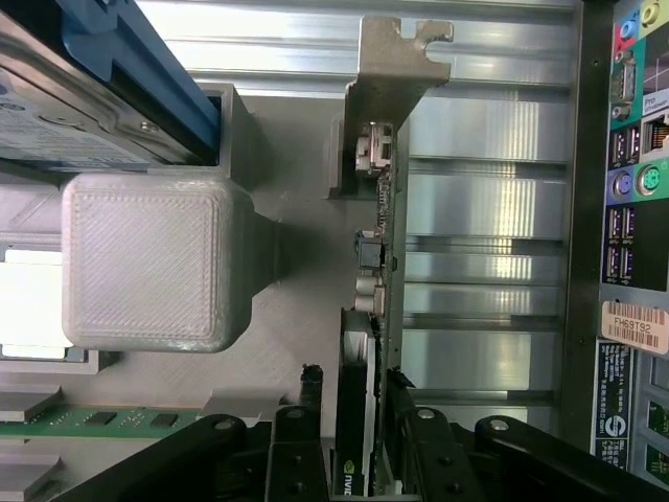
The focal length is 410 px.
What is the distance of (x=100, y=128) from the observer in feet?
0.388

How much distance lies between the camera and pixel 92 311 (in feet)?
0.208

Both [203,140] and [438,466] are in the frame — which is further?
[203,140]

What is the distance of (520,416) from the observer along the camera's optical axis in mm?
214

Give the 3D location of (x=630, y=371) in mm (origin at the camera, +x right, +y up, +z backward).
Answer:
(145, -57, -199)

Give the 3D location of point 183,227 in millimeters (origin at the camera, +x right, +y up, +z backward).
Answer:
(-23, 4, -63)

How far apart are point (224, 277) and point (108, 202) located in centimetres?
2.1

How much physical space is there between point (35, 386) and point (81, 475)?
5.0cm

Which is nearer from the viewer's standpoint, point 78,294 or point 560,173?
point 78,294

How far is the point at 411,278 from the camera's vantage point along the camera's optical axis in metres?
0.213

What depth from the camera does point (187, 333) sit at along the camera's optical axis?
0.064 metres

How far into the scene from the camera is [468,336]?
8.41 inches

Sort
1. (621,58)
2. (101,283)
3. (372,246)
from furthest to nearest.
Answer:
1. (621,58)
2. (372,246)
3. (101,283)

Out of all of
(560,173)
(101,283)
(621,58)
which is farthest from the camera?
(560,173)

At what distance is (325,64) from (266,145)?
5.3 cm

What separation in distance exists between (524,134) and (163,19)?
19.4cm

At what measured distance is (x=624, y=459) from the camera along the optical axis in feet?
0.656

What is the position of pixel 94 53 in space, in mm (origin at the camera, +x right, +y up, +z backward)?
(-47, 40, -80)

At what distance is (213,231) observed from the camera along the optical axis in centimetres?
6.4

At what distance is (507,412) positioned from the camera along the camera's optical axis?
21.4 centimetres

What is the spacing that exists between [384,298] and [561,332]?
0.424ft

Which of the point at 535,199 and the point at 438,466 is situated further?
the point at 535,199

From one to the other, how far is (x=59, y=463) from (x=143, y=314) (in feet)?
0.650
